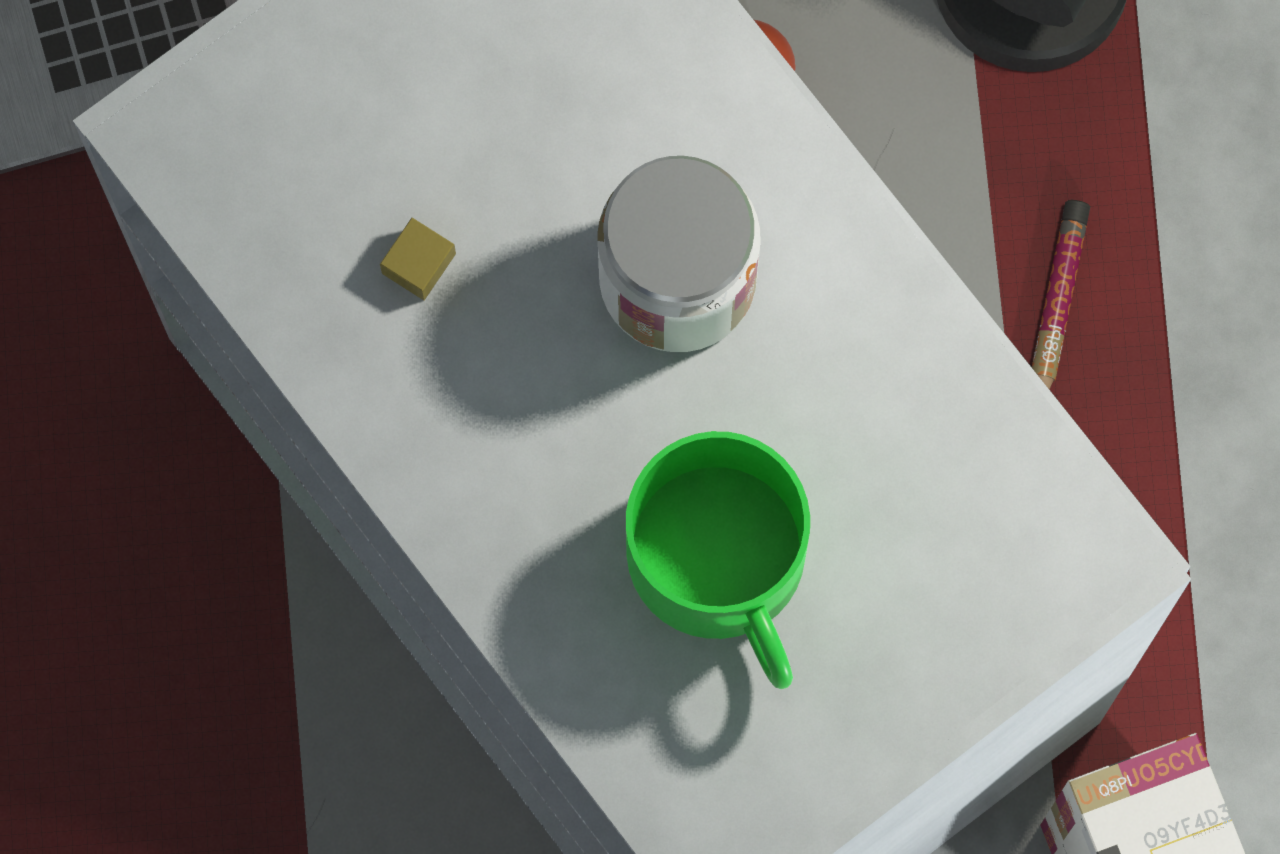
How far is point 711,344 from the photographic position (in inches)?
92.35

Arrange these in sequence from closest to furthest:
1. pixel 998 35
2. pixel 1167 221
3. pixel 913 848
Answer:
pixel 913 848 → pixel 998 35 → pixel 1167 221

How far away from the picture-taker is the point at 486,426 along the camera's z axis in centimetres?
234.5

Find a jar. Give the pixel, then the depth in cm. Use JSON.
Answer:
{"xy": [678, 254], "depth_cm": 225.8}

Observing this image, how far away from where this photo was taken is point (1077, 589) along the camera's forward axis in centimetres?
232.8

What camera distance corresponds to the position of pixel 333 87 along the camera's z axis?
238.0 cm

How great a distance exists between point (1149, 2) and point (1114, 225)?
69.6cm

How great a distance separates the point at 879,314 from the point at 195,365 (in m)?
0.612

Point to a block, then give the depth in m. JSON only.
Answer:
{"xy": [418, 258], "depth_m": 2.340}

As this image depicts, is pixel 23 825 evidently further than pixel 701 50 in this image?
Yes

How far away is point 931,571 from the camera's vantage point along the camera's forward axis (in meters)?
2.330

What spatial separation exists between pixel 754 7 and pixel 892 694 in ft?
2.258

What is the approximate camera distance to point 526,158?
237.2 centimetres

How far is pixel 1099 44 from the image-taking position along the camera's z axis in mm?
2878

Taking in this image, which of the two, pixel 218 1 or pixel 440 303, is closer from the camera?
pixel 440 303

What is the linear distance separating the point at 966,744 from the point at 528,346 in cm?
28.6

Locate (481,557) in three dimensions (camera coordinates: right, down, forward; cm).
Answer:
(-7.6, 6.3, 233.2)

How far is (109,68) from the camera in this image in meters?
2.871

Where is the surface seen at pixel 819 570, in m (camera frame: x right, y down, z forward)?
(0.086, 0.069, 2.330)
